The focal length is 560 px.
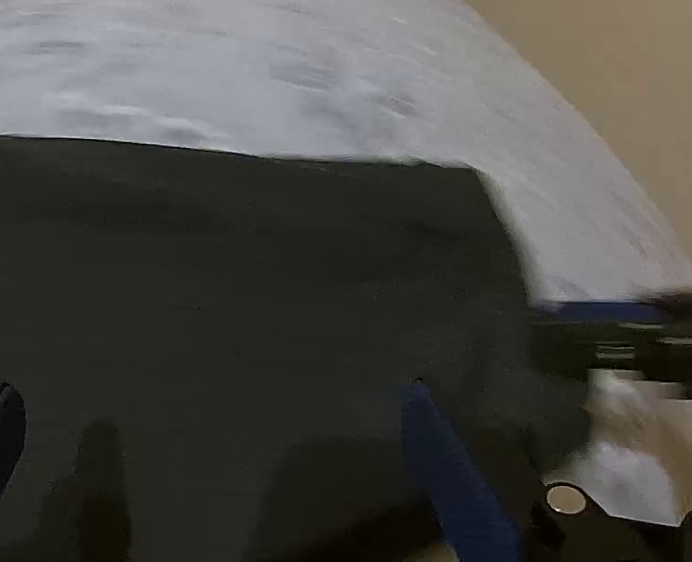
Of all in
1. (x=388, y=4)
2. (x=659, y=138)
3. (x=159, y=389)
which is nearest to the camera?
(x=159, y=389)

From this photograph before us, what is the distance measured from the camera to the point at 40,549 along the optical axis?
12.6cm

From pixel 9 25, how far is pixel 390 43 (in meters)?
0.334

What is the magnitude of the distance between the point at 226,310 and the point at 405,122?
0.237 metres

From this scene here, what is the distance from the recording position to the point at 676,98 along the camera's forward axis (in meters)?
1.322

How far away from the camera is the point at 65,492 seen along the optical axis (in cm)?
14.0

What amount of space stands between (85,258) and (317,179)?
126 millimetres

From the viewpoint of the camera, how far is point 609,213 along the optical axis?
495 millimetres

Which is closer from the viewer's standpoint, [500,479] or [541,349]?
[500,479]

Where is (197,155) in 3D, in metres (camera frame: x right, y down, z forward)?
(-0.068, -0.058, 0.250)

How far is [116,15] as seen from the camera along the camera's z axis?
0.318 meters

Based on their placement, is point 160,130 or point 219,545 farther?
point 160,130

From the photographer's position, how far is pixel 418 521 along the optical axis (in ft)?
0.641

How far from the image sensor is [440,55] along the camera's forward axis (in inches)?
20.74

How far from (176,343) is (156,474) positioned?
0.049 m

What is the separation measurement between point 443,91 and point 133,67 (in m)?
0.275

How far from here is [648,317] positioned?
9.68 inches

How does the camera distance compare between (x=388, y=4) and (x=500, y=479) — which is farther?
(x=388, y=4)

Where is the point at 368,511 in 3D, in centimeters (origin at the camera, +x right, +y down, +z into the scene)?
(1.1, 8.1, 18.7)

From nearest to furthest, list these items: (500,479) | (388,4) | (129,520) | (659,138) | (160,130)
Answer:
(500,479), (129,520), (160,130), (388,4), (659,138)

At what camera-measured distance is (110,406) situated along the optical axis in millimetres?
164

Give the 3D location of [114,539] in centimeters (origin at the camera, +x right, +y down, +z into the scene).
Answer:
(-6.2, 7.6, 14.0)

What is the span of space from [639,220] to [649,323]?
1.151ft
